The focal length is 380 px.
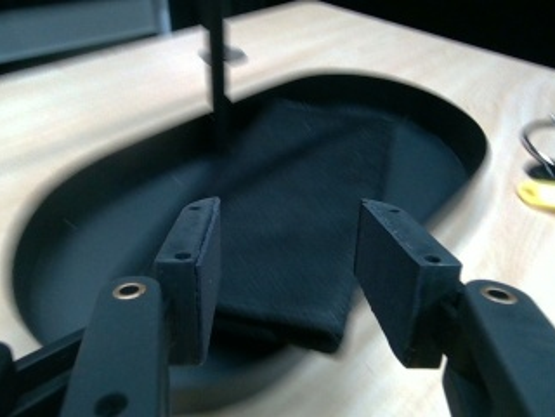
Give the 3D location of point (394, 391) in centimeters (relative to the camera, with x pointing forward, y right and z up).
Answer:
(15.6, 4.8, -7.5)

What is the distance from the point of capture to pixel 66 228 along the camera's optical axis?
0.195 metres

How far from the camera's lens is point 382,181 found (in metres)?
0.221

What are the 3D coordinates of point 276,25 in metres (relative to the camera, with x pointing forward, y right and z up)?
(0.489, -0.002, 0.238)

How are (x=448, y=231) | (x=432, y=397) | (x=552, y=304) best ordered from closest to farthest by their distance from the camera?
(x=432, y=397) < (x=552, y=304) < (x=448, y=231)

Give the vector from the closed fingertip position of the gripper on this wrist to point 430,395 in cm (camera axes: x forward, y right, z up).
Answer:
(4.3, 6.0, -6.8)

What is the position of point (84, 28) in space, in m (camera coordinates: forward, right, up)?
(1.428, -0.762, 0.708)

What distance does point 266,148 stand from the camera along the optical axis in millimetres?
240

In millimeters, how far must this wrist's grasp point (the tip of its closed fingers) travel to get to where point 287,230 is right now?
75

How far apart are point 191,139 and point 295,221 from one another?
10.0cm

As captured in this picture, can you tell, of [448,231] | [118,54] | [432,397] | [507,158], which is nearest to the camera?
[432,397]

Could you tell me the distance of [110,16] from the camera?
1.455 metres

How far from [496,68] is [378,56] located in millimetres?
127

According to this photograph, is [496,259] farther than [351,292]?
Yes

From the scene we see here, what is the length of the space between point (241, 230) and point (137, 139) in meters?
0.090

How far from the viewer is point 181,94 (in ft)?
1.090

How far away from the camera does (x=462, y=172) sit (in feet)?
0.884

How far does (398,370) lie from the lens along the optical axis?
16.3 cm

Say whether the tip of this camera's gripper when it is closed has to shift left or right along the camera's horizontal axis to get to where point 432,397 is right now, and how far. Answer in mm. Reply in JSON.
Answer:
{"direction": "right", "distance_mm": 61}

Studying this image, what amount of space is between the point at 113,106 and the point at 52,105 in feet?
0.168

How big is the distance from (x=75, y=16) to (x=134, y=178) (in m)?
1.528

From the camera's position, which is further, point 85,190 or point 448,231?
point 448,231

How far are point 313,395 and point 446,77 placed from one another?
36.1cm

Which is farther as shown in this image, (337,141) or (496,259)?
(337,141)

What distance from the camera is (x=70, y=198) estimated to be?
0.641 feet

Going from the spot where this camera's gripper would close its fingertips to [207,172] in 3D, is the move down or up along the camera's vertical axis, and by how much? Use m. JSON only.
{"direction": "up", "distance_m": 0.031}

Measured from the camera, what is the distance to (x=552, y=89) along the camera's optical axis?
39.1 cm
